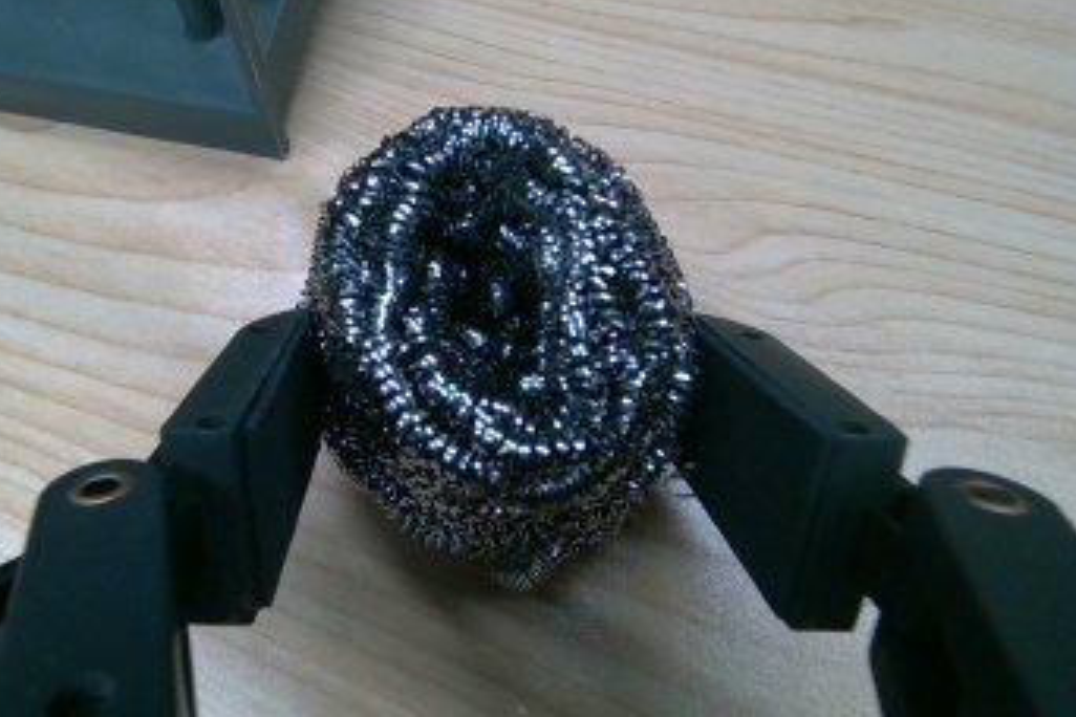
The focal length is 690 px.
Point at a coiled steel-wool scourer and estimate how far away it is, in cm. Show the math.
Location: (498, 297)
Endpoints: (342, 186), (649, 479)
Apparent size = √((649 - 342)² + (479 - 186)²) = 424 px
Physical size ≈ 5.2 cm
Depth = focal length × physical size / apparent size = 690 × 5.2 / 424 = 8.5 cm
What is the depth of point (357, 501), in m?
0.116
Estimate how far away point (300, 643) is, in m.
0.107
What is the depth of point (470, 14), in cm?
16.8
